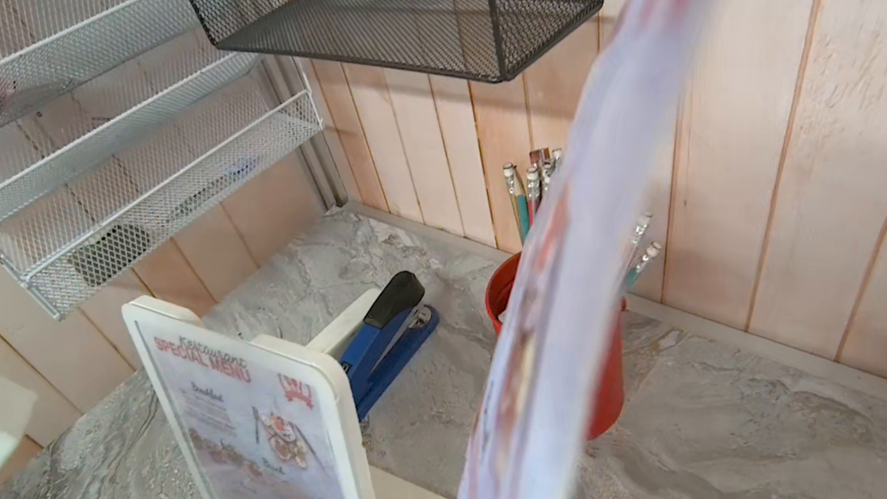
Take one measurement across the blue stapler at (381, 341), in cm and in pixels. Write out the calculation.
Real span: about 5.7 cm
Edges: (360, 325), (407, 362)
Apparent span = sqrt((407 - 360)^2 + (362 - 325)^2) = 60 px
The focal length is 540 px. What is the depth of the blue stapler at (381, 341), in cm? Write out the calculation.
Distance = focal length * real span / apparent span = 540 * 5.7 / 60 = 51.3 cm
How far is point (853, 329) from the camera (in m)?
0.421
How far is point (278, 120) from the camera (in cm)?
58.8
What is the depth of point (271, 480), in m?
0.317
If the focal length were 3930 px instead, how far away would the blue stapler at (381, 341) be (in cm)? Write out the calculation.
Distance = focal length * real span / apparent span = 3930 * 5.7 / 60 = 373.4 cm
